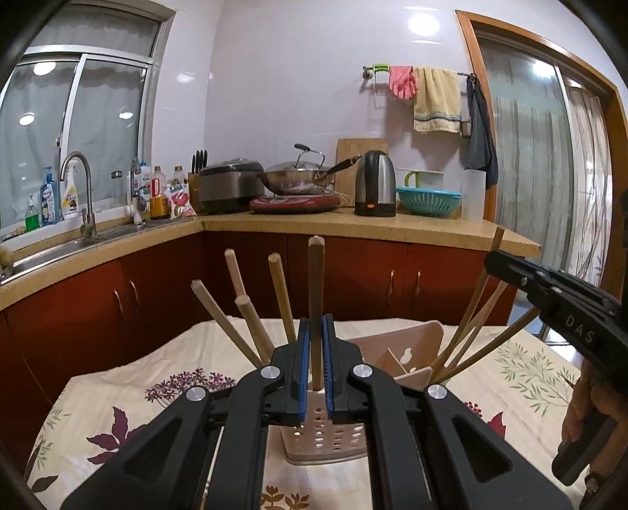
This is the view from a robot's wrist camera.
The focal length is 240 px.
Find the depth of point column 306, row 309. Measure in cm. 77.0 centimeters from the camera.
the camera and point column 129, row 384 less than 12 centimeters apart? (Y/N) N
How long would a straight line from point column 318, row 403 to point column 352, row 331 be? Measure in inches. I get 13.8 inches.
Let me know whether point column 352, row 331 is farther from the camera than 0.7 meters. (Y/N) N
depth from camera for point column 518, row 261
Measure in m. The depth is 0.122 meters.
